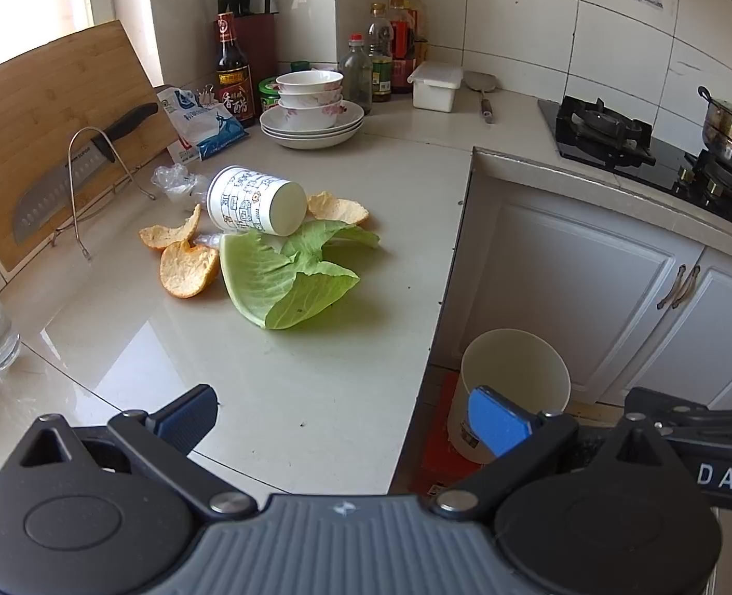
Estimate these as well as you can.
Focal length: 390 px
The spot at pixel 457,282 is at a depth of 95 cm.
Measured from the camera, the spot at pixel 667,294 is 73 cm away.
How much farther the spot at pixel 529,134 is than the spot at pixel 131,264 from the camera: 33 cm.
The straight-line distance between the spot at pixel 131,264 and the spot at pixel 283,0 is 64 cm.
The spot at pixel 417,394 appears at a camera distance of 30 cm.
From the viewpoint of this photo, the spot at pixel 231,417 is 28 cm away.
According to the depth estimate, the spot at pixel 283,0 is 63 cm from the camera.
